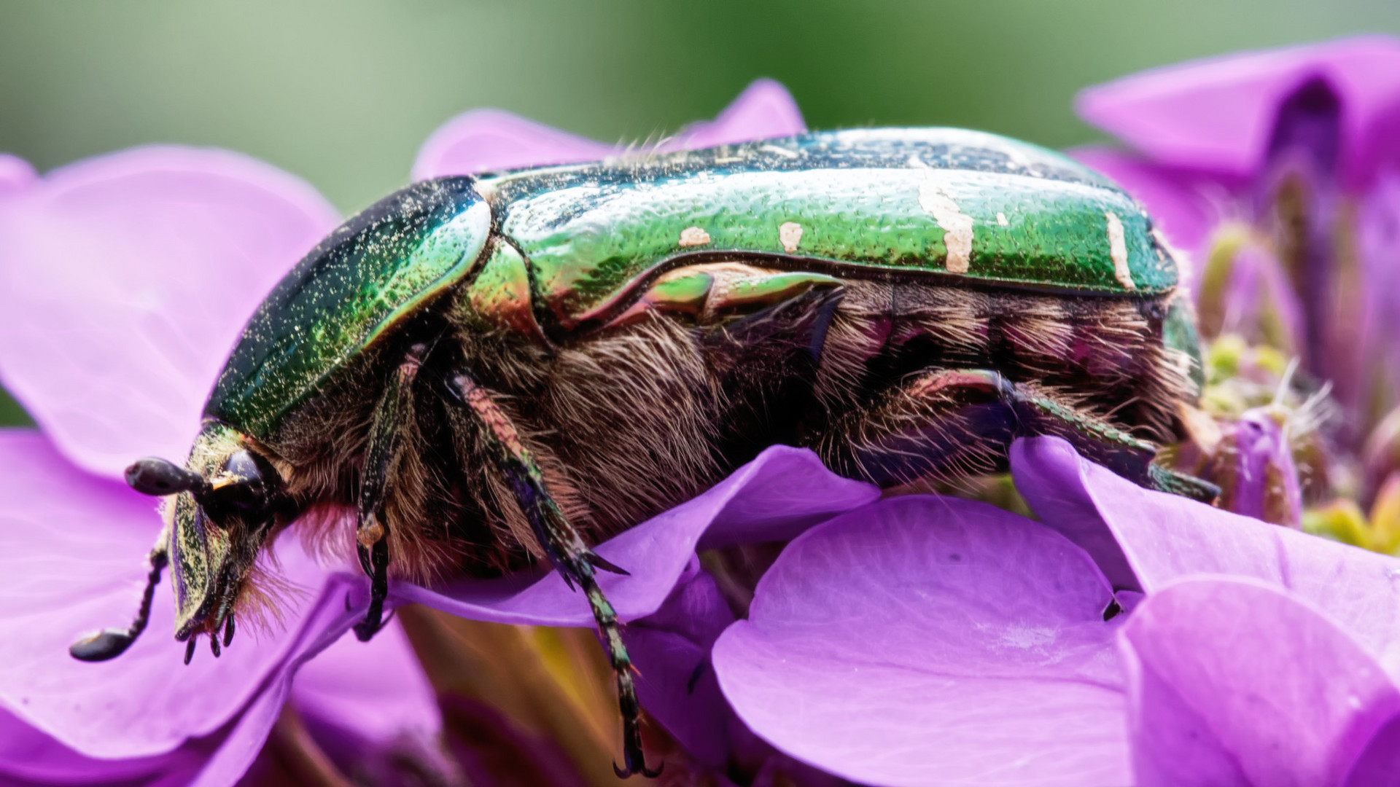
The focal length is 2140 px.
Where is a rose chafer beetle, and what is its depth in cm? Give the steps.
Position in the image: (669, 356)
Opposite edges: (132, 465), (1173, 264)
Size in the image = sqrt((1173 - 132)^2 + (465 - 264)^2) = 1060 px
True size ≈ 1.8 cm
Depth = focal length * true size / size in the image = 2140 * 1.8 / 1060 = 3.6 cm
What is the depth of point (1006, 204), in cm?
3.7
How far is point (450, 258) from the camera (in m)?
0.036
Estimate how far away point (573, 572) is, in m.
0.035
